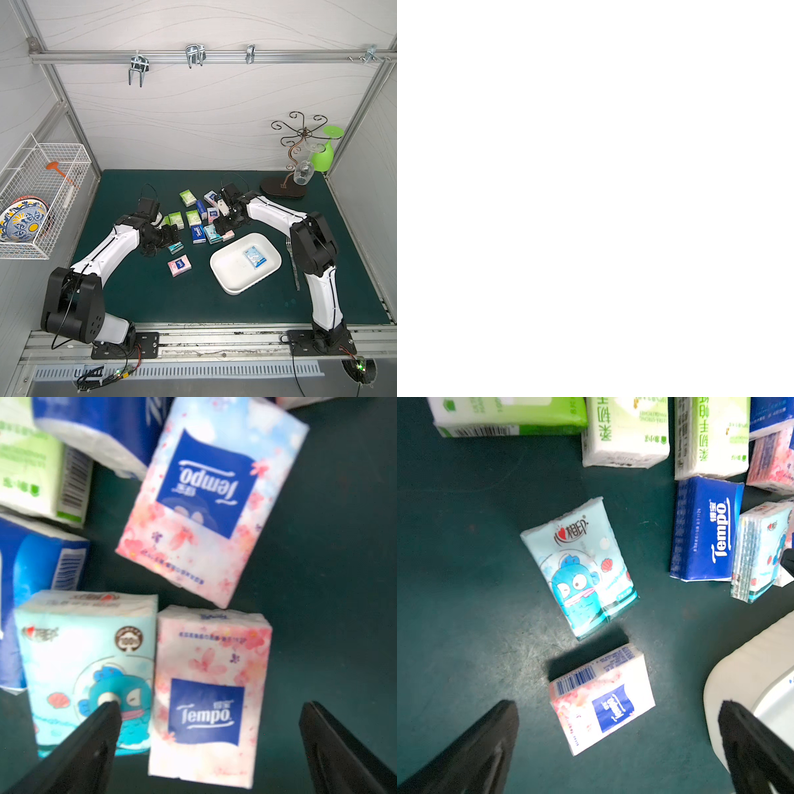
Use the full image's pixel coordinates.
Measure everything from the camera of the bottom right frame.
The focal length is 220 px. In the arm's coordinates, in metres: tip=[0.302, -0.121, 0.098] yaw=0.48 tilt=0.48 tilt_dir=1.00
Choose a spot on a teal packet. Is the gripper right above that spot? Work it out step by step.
Teal packet: pixel (580, 569)
Where the gripper would land: (573, 633)
Error right in the picture ≈ 0.000 m
Error up in the picture ≈ 0.052 m
Picture right, in the arm's axes = (cos(yaw), sin(yaw)) = (cos(0.48), sin(0.48)) = (0.887, 0.462)
Picture up, in the arm's axes = (-sin(yaw), cos(yaw)) = (-0.462, 0.887)
Move = error right × picture right + error up × picture up = 0.000 × (0.887, 0.462) + 0.052 × (-0.462, 0.887) = (-0.024, 0.046) m
New position = tip + move = (0.302, -0.121) + (-0.024, 0.046) = (0.278, -0.075) m
Length of the move = √((-0.024)² + 0.046²) = 0.052 m
Lined up (within 0.02 m)? 0.052 ≥ 0.02, so no
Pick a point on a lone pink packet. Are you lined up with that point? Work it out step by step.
Lone pink packet: pixel (600, 699)
Where the gripper would land: (573, 633)
Error right in the picture ≈ 0.011 m
Error up in the picture ≈ -0.038 m
Picture right, in the arm's axes = (cos(yaw), sin(yaw)) = (cos(0.48), sin(0.48)) = (0.887, 0.462)
Picture up, in the arm's axes = (-sin(yaw), cos(yaw)) = (-0.462, 0.887)
Move = error right × picture right + error up × picture up = 0.011 × (0.887, 0.462) + (-0.038) × (-0.462, 0.887) = (0.027, -0.029) m
New position = tip + move = (0.302, -0.121) + (0.027, -0.029) = (0.329, -0.150) m
Length of the move = √(0.027² + (-0.029)²) = 0.040 m
Lined up (within 0.02 m)? 0.040 ≥ 0.02, so no
